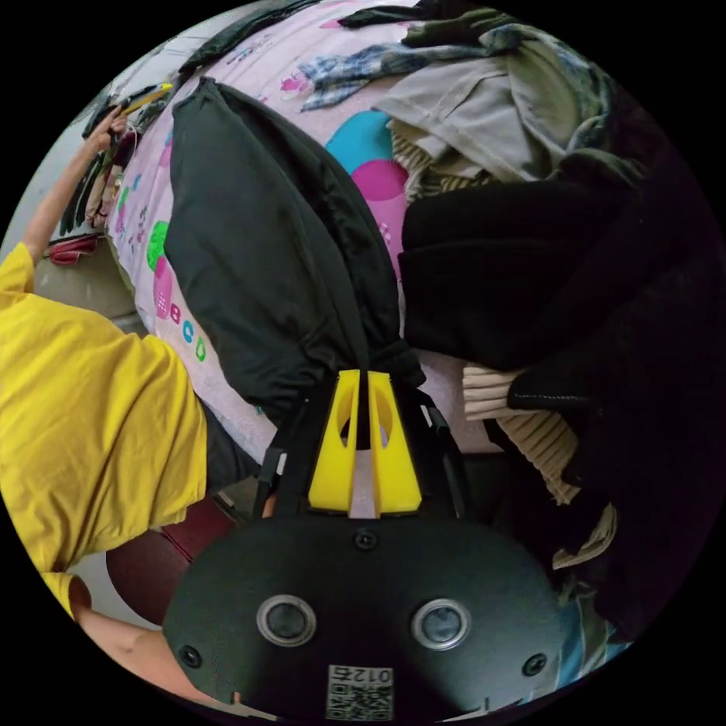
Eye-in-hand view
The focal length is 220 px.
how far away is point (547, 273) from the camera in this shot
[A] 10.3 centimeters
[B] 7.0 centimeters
[A]
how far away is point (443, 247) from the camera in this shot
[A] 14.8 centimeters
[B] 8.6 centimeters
[A]
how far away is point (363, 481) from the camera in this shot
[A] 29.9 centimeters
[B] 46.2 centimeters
[A]
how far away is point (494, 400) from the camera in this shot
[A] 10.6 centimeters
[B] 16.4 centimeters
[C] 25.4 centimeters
[B]
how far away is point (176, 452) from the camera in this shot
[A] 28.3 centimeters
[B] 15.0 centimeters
[A]
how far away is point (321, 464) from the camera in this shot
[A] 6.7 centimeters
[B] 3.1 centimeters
[A]
